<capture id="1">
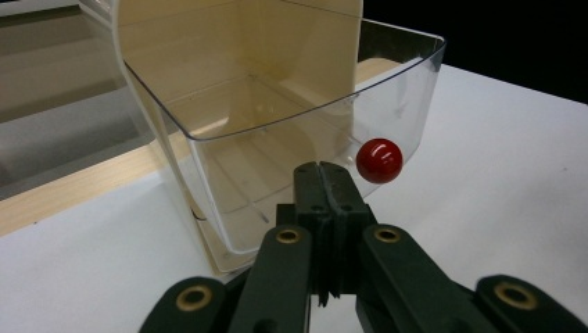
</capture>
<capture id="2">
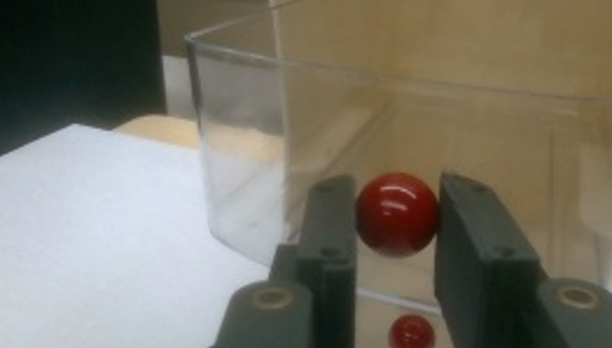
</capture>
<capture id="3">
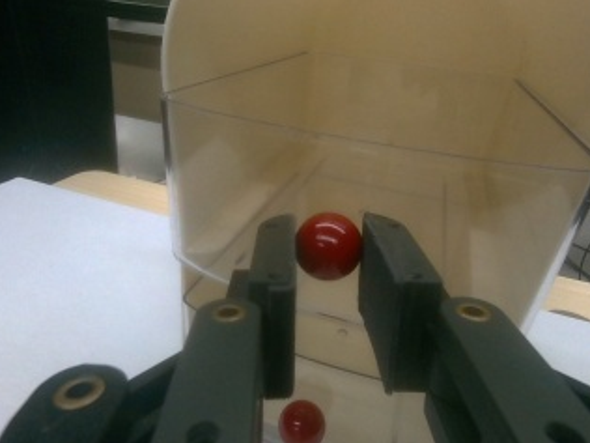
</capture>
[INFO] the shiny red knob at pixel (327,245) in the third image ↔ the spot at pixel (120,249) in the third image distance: 274 mm
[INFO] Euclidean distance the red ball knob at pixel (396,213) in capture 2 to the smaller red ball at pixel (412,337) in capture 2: 96 mm
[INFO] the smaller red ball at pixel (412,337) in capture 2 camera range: 179 mm
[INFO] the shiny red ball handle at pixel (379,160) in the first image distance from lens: 108 mm
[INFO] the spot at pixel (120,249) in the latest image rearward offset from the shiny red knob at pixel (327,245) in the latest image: 228 mm
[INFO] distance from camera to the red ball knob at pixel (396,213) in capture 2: 101 mm
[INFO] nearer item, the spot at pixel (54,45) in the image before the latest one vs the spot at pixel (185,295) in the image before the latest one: the spot at pixel (185,295) in the image before the latest one
